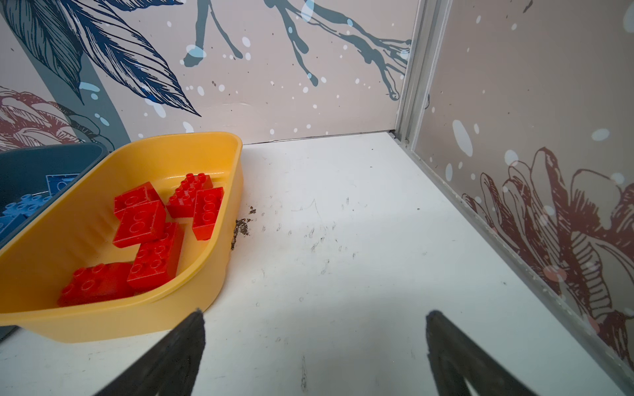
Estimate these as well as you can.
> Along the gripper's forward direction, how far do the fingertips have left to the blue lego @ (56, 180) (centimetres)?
21.8
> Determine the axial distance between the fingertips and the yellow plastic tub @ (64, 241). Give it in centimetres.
11.0
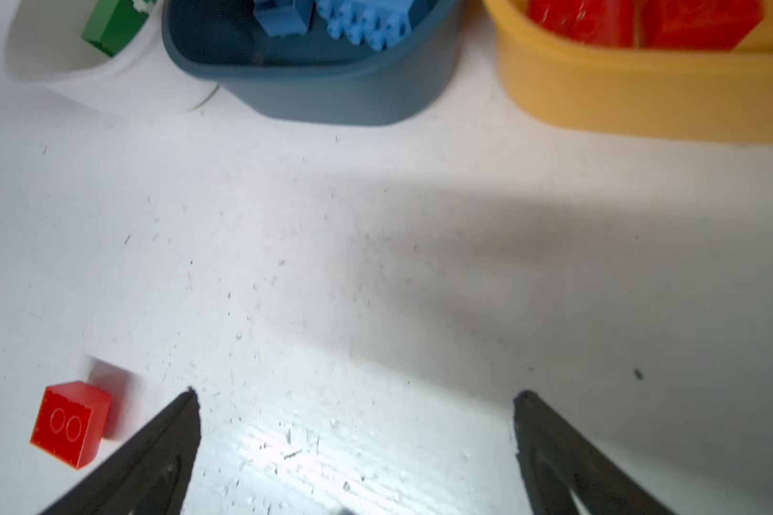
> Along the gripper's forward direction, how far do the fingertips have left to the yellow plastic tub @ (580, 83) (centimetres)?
6.0
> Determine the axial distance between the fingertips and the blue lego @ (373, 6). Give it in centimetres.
14.0
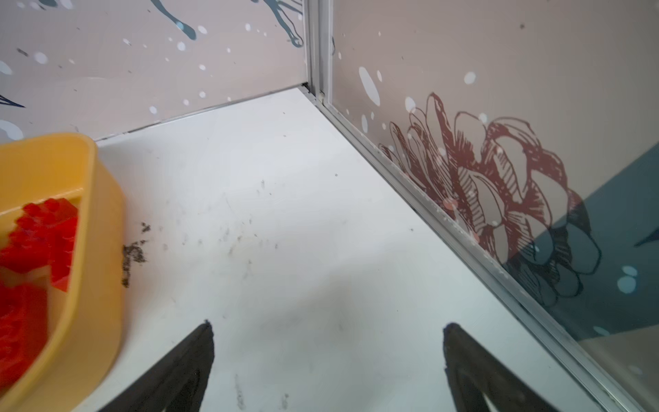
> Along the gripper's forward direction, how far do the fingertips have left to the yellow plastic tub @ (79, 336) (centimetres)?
2.9
